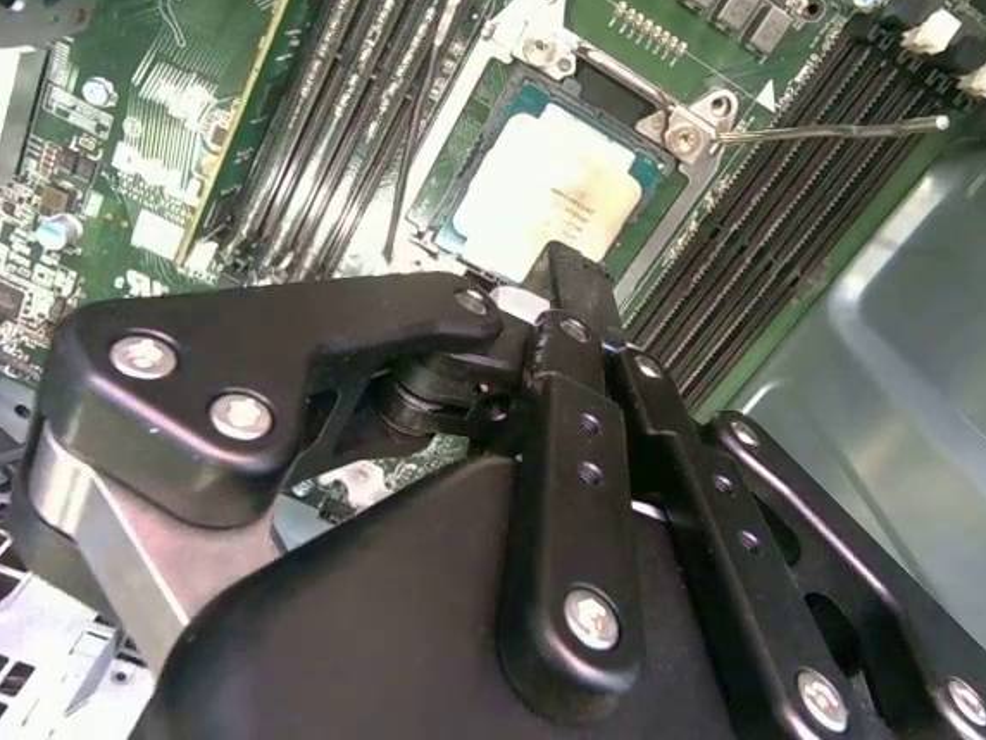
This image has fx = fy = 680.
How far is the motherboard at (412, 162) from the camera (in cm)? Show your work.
Physical size ≈ 26.4 cm
Endpoints: (19, 162), (929, 162)
Apparent size = 929 − 19 = 910 px
Depth = focal length × physical size / apparent size = 680 × 26.4 / 910 = 19.7 cm
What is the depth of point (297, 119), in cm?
18.7
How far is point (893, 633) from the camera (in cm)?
9.1
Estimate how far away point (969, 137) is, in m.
0.192
